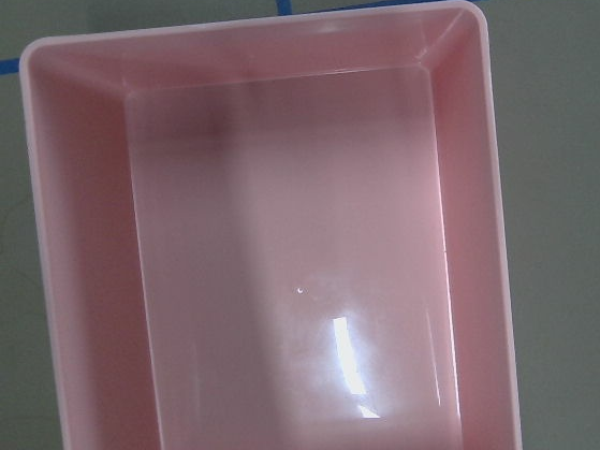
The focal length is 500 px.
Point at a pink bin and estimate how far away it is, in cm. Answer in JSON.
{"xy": [268, 197], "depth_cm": 36.2}
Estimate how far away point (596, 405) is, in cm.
37.4
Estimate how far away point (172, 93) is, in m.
0.358
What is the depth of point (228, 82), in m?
0.356
